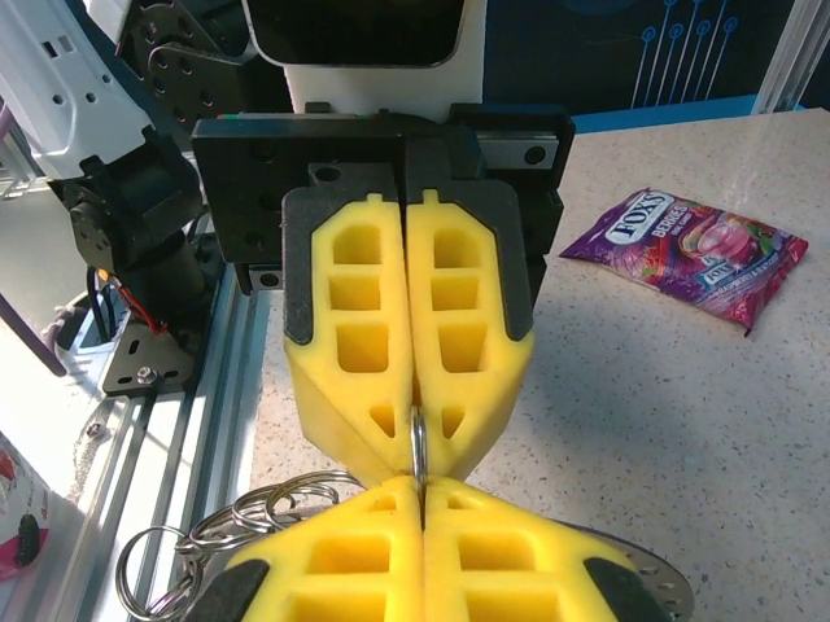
How far must you still advance to be level with the candy bag at column 716, row 259 in cm? Round it. Leave out the unit. 32
How far must I translate sideways so my jaws align with the candy bag at column 716, row 259 in cm? Round it. Leave out the unit. Count right as positive. 24
